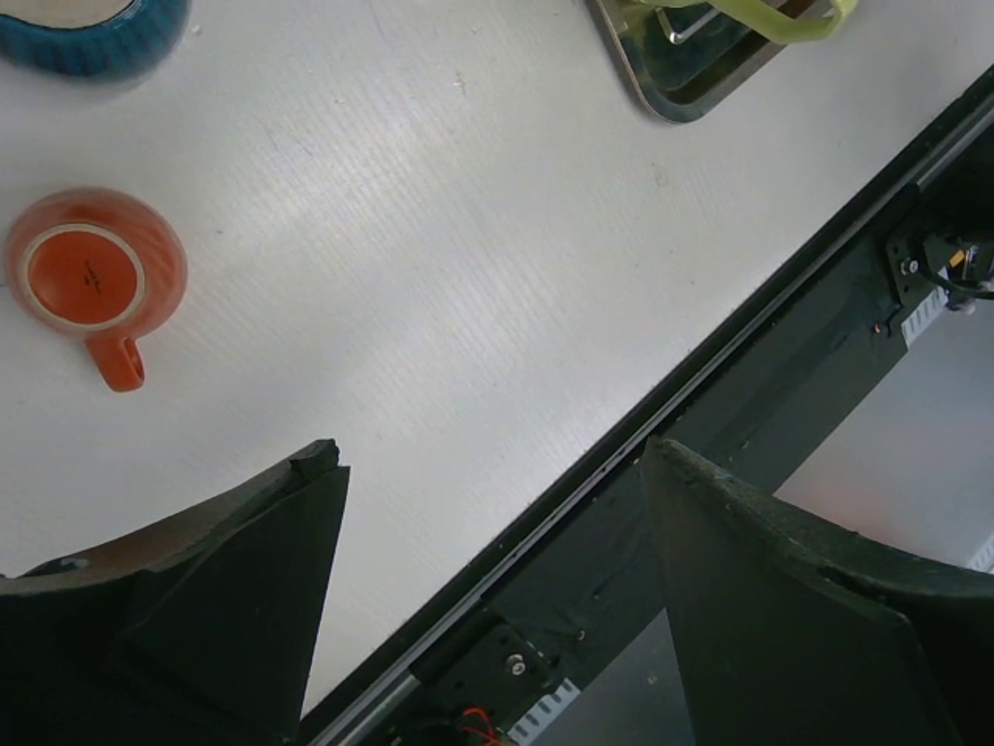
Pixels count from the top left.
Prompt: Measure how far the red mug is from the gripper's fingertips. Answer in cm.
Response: roughly 17.0 cm

